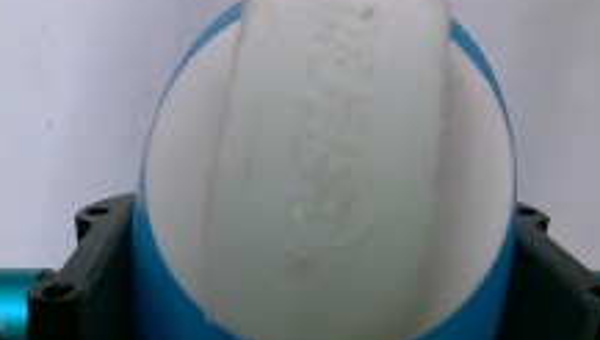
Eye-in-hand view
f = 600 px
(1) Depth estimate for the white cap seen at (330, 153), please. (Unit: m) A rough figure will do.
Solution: 0.07 metres.
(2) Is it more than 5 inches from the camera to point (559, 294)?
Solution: No.
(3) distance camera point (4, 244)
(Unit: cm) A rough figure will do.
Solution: 33 centimetres.
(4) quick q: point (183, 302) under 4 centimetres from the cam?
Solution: No.
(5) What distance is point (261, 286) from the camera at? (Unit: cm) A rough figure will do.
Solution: 7 centimetres.
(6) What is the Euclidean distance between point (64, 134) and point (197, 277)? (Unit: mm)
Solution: 296 millimetres.
